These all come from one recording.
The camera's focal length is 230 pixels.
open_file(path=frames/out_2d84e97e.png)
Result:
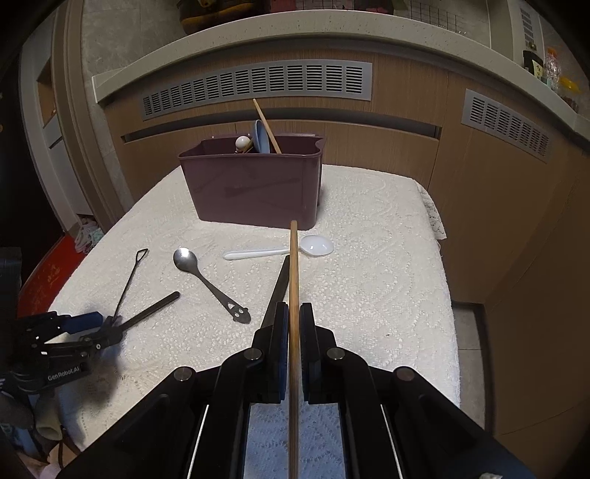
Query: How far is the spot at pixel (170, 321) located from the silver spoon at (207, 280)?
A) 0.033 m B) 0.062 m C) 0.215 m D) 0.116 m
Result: B
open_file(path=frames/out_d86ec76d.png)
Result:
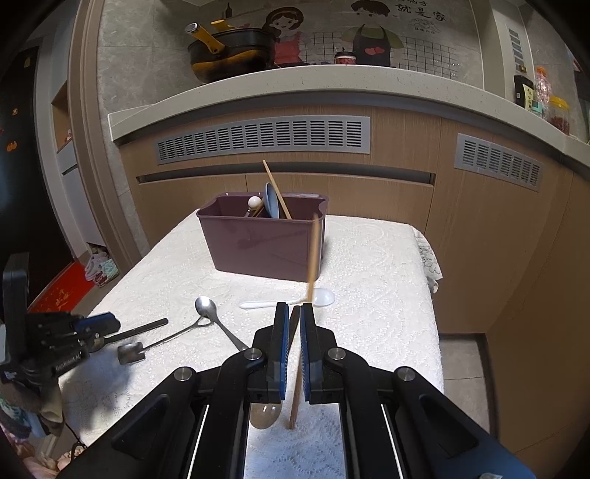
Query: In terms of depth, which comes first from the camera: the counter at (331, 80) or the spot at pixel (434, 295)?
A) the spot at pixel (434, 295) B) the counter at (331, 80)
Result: B
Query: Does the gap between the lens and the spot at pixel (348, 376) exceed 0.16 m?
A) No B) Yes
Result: A
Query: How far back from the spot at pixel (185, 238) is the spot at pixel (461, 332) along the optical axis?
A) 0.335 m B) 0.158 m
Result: B
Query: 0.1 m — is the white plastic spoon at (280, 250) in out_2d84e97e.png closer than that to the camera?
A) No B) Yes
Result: A
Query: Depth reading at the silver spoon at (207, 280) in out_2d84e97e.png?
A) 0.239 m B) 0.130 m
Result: A
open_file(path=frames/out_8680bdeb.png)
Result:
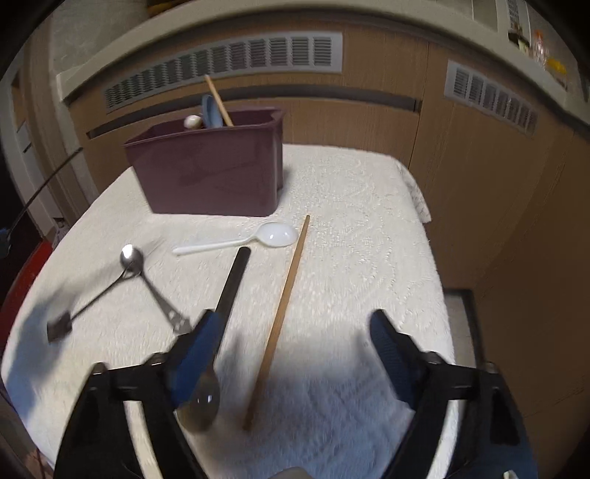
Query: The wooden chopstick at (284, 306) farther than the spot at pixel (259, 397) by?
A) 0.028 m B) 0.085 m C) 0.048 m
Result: C
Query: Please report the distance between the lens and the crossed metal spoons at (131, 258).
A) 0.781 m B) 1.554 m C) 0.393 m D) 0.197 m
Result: D
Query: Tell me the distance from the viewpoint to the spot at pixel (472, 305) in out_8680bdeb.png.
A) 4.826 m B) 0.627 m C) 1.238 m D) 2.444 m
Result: B
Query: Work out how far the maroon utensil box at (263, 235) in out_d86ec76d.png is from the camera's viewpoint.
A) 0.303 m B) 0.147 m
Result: A
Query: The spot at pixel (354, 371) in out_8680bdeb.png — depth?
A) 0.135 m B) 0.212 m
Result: A
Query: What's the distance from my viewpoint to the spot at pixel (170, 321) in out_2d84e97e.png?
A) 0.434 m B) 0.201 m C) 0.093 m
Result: B
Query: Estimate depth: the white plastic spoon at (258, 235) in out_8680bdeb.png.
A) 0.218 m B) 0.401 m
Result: A
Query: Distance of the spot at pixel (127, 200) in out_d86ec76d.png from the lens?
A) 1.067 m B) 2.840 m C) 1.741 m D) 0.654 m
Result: D
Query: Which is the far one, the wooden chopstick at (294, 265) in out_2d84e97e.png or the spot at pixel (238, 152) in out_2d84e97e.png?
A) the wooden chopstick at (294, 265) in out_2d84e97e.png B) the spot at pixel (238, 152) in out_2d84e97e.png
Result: B
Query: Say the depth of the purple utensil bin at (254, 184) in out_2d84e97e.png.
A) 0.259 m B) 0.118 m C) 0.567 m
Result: A
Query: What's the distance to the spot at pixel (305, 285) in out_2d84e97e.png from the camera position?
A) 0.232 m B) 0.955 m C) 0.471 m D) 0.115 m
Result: A
